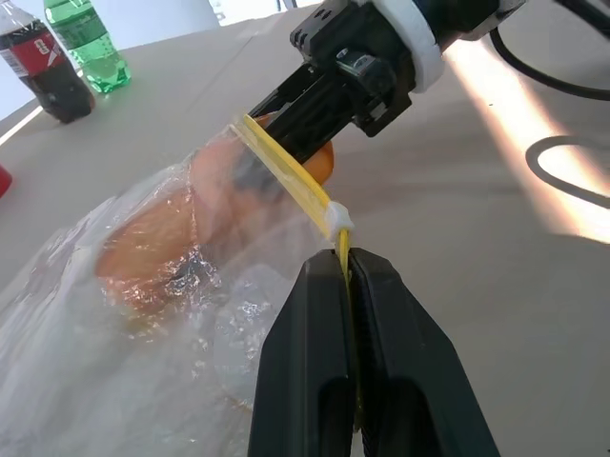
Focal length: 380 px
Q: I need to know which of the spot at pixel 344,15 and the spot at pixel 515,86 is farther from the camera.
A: the spot at pixel 515,86
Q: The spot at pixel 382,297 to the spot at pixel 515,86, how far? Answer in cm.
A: 25.4 cm
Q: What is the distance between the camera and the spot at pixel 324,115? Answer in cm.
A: 16.9 cm
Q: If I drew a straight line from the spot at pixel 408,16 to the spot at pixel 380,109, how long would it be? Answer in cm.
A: 3.9 cm
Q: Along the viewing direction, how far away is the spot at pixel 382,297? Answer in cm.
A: 7.1 cm
